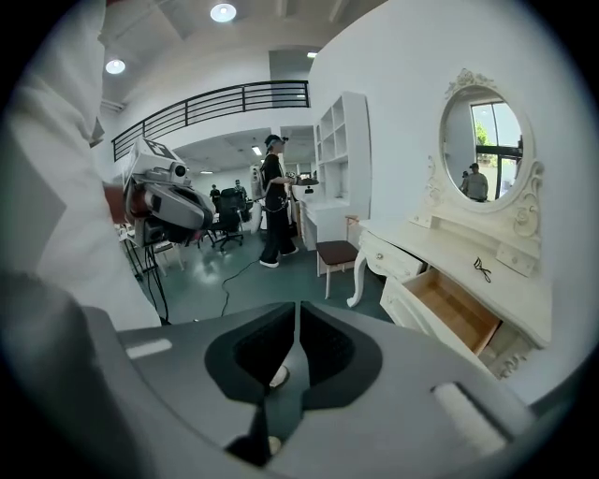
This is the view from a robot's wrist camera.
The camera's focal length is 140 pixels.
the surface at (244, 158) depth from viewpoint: 4.24 metres.
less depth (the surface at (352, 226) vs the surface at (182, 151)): The surface at (352, 226).
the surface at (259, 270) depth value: 1.83 metres.
